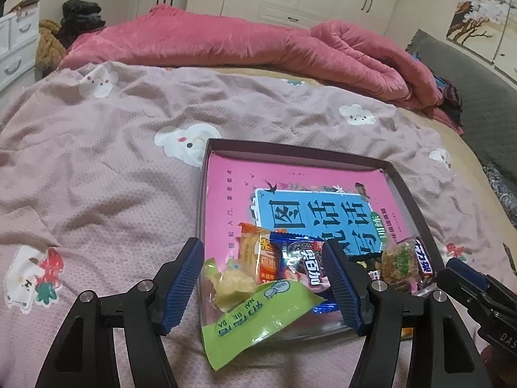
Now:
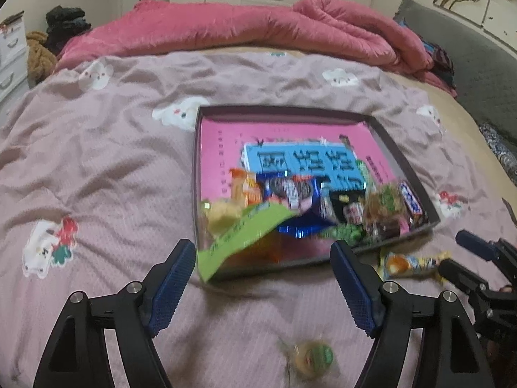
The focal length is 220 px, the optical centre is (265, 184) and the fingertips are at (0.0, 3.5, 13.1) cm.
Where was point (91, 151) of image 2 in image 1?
[82, 175]
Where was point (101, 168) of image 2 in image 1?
[92, 200]
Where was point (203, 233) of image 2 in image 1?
[207, 301]
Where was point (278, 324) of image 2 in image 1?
out of view
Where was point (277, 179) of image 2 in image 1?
[295, 246]
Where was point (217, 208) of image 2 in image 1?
[228, 281]
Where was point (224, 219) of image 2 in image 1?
[236, 295]
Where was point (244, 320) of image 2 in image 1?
[247, 387]
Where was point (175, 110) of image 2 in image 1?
[180, 138]
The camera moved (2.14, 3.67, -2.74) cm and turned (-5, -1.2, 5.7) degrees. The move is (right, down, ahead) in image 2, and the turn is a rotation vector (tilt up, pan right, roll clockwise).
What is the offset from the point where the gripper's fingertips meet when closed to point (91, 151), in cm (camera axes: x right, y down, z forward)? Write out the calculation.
Match in image 1: (82, 175)
Lens distortion: too large to triangulate
Depth by eye ≈ 22.0 cm
Right of the camera ≈ -22.8 cm
Down from the camera ≈ -4.4 cm
Offset = (right, down, depth) − fingertips = (-22.8, -4.4, 22.0) − (0.0, 3.5, 13.1) = (-22.8, -7.9, 8.9) cm
Between the fingers? no
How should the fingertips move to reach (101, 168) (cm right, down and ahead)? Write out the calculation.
Match in image 1: (92, 200)
Lens distortion: too large to triangulate
Depth by eye ≈ 20.8 cm
Right of the camera ≈ -19.4 cm
Down from the camera ≈ -1.9 cm
Offset = (right, down, depth) − fingertips = (-19.4, -1.9, 20.8) − (0.0, 3.5, 13.1) = (-19.4, -5.4, 7.7) cm
Between the fingers? no
